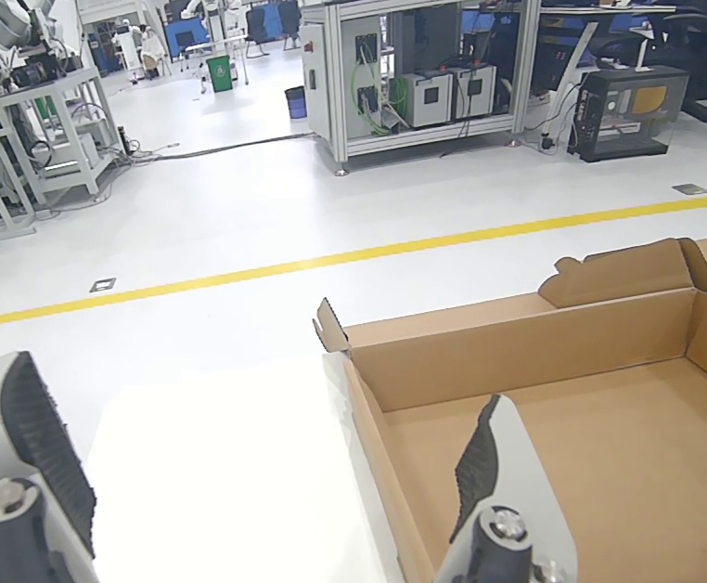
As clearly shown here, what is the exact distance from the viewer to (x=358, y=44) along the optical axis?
287.7cm

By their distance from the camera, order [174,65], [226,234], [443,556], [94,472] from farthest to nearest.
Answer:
[174,65]
[226,234]
[94,472]
[443,556]

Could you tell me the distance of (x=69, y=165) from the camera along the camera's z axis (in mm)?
3195

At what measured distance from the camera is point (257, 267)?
2.164 m

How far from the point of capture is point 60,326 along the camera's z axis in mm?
1836

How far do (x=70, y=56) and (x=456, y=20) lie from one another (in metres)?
2.946

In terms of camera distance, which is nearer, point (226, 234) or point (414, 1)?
point (226, 234)

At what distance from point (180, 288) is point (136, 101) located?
482.7cm

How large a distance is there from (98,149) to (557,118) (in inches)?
132.55

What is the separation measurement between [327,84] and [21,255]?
216.2cm

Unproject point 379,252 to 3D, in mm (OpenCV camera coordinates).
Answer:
(112, -172, 2191)

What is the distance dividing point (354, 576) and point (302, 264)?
1924mm

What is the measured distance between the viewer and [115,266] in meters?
2.297

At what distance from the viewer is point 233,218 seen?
2.669 meters

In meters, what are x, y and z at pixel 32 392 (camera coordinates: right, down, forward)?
(-0.070, 0.021, 0.083)

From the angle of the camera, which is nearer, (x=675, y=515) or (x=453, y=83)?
(x=675, y=515)

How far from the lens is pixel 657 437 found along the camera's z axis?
37.1 cm

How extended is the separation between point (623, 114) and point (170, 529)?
3263mm

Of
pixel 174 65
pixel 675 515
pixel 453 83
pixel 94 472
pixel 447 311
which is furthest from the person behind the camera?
pixel 174 65

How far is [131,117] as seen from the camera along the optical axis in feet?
17.241

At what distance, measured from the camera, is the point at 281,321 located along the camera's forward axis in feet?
5.834

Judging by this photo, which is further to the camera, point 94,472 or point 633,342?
point 633,342

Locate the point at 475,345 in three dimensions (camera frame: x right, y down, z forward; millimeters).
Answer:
(105, 48, 411)
